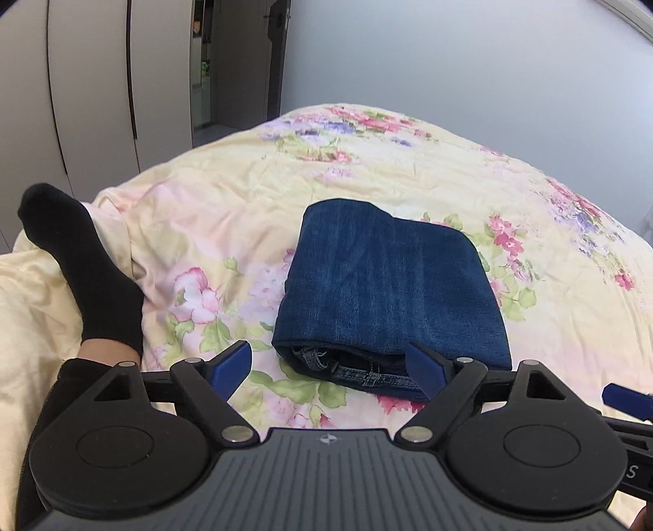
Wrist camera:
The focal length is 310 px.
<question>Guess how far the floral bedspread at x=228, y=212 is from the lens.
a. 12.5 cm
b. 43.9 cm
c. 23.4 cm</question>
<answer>b</answer>
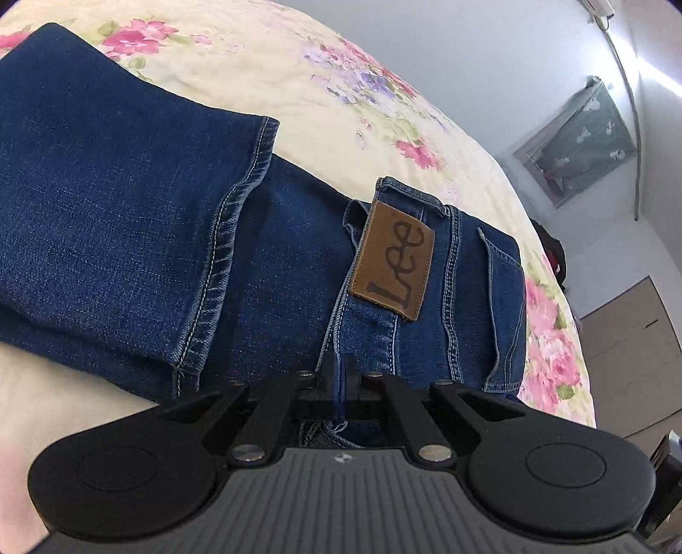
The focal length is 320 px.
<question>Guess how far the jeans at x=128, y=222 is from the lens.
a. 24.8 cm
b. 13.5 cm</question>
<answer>b</answer>
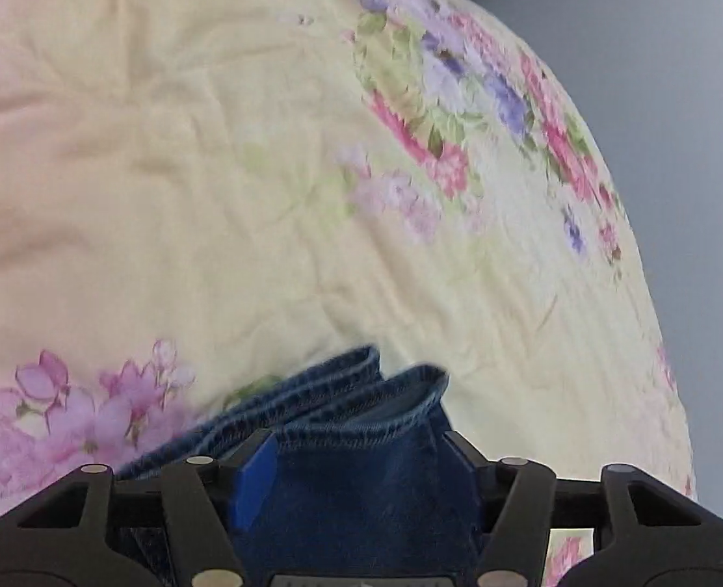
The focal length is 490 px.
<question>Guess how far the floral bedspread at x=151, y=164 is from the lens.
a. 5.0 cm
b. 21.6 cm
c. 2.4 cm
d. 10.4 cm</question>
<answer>b</answer>
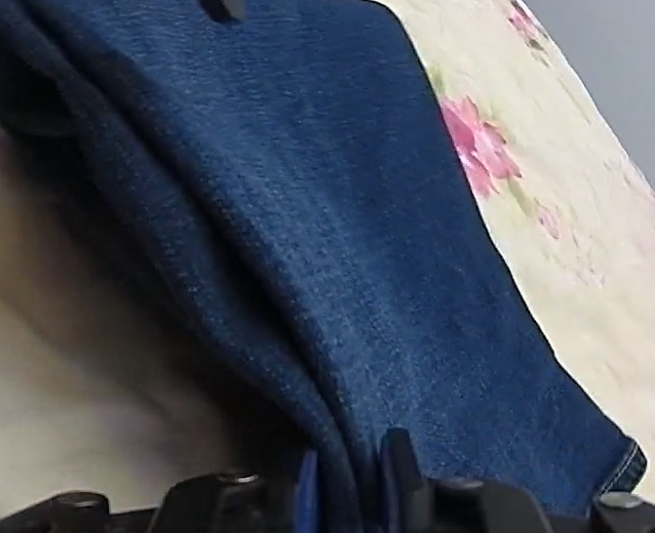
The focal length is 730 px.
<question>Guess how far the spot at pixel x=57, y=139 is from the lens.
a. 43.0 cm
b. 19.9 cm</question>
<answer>b</answer>
